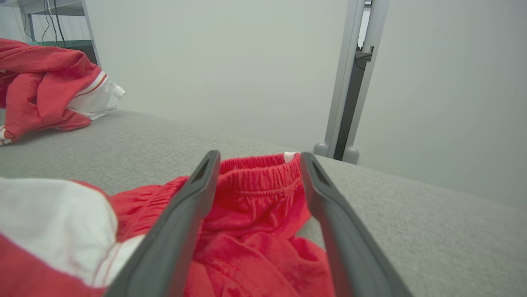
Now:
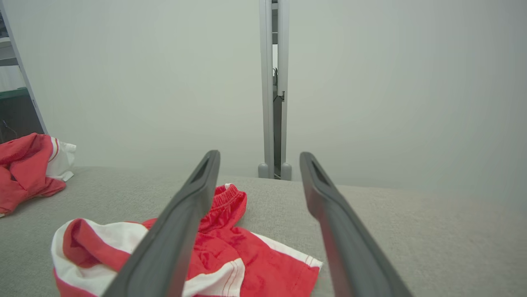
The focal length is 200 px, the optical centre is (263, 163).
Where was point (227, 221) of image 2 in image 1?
[284, 221]
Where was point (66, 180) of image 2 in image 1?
[94, 118]
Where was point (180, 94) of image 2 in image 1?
[238, 42]
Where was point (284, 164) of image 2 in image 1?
[349, 148]
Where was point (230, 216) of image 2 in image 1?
[292, 212]
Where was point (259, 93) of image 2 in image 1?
[339, 47]
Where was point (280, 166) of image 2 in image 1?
[344, 150]
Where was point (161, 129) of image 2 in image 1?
[211, 84]
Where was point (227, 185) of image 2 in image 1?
[289, 155]
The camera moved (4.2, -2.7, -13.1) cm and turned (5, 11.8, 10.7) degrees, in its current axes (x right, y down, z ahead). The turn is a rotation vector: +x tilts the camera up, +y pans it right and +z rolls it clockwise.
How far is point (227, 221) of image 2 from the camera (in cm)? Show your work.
Same point in image 1: (284, 221)
Lens distortion: small
Corrected for the turn = (284, 221) rotated by (-5, -11.8, -10.7) degrees = (255, 239)
Shift in x = 255 - 227 = 28 px
Pixels from centre = 255 - 263 = -8 px
Depth = (focal length * move right - pixels from centre * move ahead) / shift = (200 * 4.2 - (-8) * (-13.1)) / 28 = (840 - 104.8) / 28 = 735.2 / 28 = 26.3 cm
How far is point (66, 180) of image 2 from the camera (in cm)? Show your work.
Same point in image 1: (94, 118)
Lens distortion: too large to triangulate
Depth by eye: about 43.4 cm
